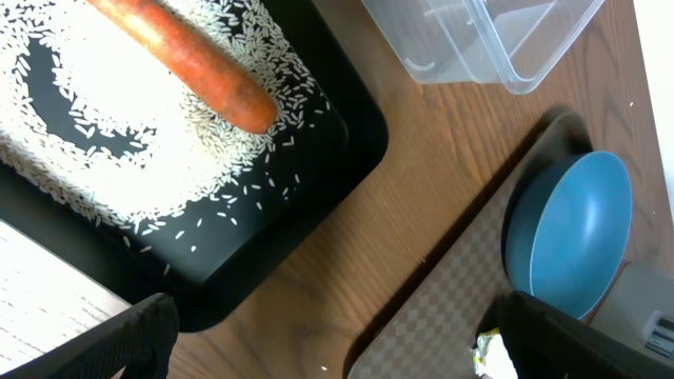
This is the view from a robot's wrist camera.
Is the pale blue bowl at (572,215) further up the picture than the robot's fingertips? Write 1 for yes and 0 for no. 1.
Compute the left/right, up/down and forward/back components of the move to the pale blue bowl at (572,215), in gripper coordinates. Right by 29.2 centimetres, down by 14.3 centimetres, forward by 29.8 centimetres.
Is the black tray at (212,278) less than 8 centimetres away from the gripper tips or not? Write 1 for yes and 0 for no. 0
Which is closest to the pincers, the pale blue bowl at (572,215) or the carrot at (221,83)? The carrot.
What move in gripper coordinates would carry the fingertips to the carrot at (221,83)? Left by 6.5 centimetres, up by 4.2 centimetres, forward by 12.6 centimetres.
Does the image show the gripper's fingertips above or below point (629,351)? Above.
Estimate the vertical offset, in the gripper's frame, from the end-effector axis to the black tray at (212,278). Down by 8.4 centimetres.
